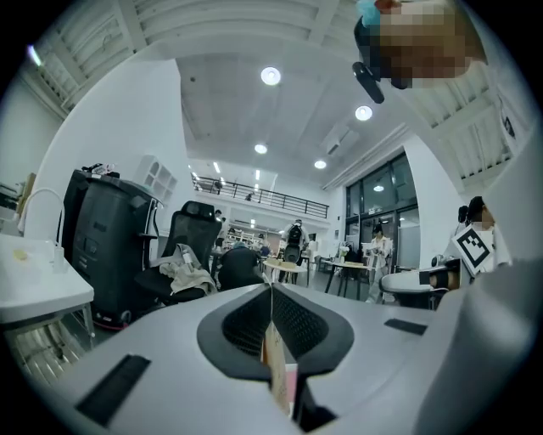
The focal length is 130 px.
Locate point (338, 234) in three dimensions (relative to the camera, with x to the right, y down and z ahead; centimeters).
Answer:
(313.6, 77.0, 559.3)

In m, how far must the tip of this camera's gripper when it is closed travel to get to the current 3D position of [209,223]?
1.289

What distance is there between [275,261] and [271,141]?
18.197ft

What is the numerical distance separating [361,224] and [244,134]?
6.338 metres

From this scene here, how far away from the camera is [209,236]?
1189mm

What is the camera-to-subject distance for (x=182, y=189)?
116.72 inches

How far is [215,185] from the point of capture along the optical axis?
6.179 metres

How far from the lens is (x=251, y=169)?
22.230ft

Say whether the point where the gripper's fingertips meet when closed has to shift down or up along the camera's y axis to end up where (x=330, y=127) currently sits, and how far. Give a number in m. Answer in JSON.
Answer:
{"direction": "up", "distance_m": 3.555}

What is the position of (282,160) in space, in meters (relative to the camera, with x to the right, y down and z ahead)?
(0.551, -2.934, 6.184)

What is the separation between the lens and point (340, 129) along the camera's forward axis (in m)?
3.646

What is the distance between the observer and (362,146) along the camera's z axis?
13.856ft

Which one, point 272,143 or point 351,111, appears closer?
point 351,111

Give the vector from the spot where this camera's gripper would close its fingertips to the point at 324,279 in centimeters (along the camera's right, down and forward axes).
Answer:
(196.6, 222.8, 418.0)

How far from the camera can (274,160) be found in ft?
20.511

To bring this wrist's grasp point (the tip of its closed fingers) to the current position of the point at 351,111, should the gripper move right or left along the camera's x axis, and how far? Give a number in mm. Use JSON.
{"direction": "right", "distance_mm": 2676}

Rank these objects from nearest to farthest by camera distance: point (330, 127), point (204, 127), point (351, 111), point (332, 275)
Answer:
1. point (332, 275)
2. point (351, 111)
3. point (330, 127)
4. point (204, 127)

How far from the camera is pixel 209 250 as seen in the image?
1147 millimetres

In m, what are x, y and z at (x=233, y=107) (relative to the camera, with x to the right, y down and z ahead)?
(-1.449, -4.264, 3.945)

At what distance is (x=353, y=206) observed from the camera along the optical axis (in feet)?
17.454

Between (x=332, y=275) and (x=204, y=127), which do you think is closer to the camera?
(x=332, y=275)

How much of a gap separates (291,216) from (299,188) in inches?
70.37

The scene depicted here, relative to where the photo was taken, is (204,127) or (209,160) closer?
(204,127)

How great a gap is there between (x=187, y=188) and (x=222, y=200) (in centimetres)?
243.3

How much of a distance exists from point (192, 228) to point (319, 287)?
11.329 ft

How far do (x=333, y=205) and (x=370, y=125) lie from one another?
3.978 meters

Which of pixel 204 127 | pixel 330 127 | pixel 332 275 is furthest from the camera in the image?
pixel 204 127
